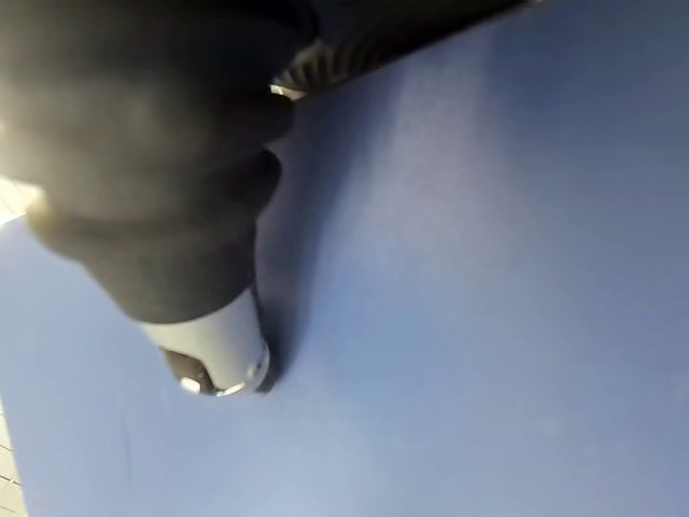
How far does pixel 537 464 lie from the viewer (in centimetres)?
9.2

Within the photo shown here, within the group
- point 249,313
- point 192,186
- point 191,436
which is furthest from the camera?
point 191,436

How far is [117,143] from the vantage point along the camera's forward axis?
6.2 cm

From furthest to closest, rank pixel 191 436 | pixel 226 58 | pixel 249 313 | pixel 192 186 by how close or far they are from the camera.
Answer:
1. pixel 191 436
2. pixel 249 313
3. pixel 192 186
4. pixel 226 58

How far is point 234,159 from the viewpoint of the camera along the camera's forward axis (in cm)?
7.5

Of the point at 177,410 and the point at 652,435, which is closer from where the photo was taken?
the point at 652,435

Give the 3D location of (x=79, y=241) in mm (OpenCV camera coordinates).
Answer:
(-41, -4, 51)

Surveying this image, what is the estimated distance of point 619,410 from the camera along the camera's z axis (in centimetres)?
8.1

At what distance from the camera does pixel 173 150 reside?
0.073 meters

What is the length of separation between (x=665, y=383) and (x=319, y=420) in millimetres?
108

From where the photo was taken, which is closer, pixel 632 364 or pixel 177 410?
pixel 632 364

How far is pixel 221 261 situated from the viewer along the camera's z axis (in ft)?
0.238

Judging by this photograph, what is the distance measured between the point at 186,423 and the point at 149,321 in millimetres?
77

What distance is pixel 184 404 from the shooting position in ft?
0.438

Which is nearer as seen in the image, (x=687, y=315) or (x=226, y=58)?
(x=226, y=58)

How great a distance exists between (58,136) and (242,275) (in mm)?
49

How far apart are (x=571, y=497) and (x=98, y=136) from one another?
137 mm

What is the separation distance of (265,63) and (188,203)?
1.29 inches

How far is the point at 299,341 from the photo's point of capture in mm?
119

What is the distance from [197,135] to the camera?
0.075 metres

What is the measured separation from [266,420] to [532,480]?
9.3cm

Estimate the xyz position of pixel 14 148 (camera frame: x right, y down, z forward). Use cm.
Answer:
(-4.4, -1.6, 4.3)

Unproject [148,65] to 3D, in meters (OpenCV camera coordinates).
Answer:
(-0.037, -0.040, 0.063)
